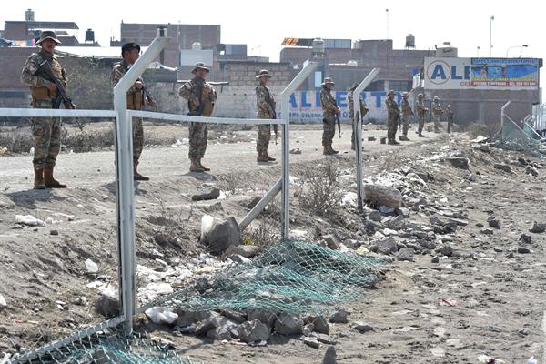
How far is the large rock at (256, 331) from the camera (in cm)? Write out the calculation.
Endpoints: (237, 331), (270, 331)
Real size ~ 20.2 cm
Size in pixels = 270 - 237 = 33 px
Focal length ~ 950 px
Depth = focal length * real size / size in pixels = 950 * 20.2 / 33 = 581.5 cm
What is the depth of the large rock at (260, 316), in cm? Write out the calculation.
Endpoints: (247, 310), (275, 320)
Real size ~ 19.0 cm
Size in pixels = sqrt((275 - 247)**2 + (320 - 310)**2) = 30 px
Depth = focal length * real size / size in pixels = 950 * 19.0 / 30 = 601.7 cm
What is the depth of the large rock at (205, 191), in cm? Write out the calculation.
Endpoints: (191, 197), (220, 194)
Real size ~ 30.7 cm
Size in pixels = sqrt((220 - 191)**2 + (197 - 194)**2) = 29 px
Depth = focal length * real size / size in pixels = 950 * 30.7 / 29 = 1005.7 cm
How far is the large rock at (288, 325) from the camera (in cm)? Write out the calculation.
Endpoints: (274, 324), (303, 324)
Real size ~ 18.7 cm
Size in pixels = 303 - 274 = 29 px
Depth = focal length * real size / size in pixels = 950 * 18.7 / 29 = 612.6 cm
